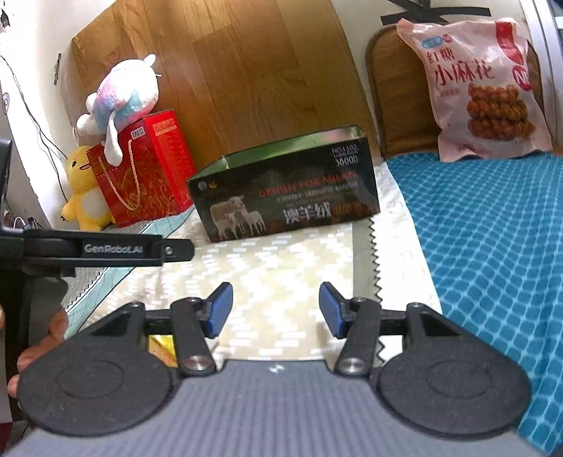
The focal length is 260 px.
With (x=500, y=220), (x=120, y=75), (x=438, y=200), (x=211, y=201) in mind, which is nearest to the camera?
(x=500, y=220)

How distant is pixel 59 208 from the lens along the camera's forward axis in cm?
59.1

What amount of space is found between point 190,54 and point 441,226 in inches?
18.04

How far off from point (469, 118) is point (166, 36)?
20.31 inches

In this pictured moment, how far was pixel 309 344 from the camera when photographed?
0.150 metres

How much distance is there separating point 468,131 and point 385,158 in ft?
0.487

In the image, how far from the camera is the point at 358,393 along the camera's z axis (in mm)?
45

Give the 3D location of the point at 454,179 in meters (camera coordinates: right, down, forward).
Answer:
(0.201, -0.054, 0.244)

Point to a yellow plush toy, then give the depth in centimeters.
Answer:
(84, 190), 44.9 centimeters

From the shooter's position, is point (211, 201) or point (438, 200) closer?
point (438, 200)

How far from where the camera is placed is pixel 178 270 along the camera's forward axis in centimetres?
27.0

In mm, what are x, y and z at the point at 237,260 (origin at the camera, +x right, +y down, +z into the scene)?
(-38, 32, 252)

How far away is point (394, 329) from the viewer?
0.084 m

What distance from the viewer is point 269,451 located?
3.2 cm

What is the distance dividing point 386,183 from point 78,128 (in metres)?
0.545

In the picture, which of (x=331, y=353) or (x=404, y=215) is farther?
(x=404, y=215)

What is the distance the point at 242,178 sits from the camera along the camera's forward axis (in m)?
0.250

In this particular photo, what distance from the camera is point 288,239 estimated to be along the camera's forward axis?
25.5 centimetres
